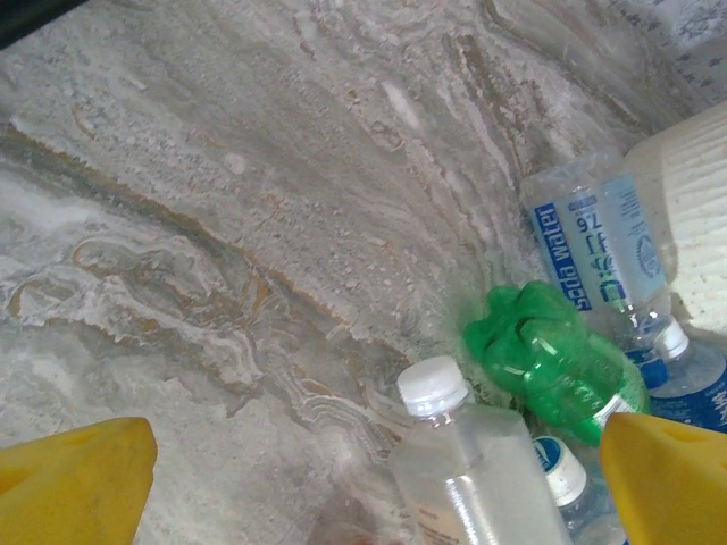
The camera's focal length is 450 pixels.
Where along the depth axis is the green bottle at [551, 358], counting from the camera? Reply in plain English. I'd say 22.3 cm.
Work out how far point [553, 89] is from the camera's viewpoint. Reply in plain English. It's about 35.8 cm away.
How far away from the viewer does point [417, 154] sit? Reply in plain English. Somewhere near 27.2 cm.
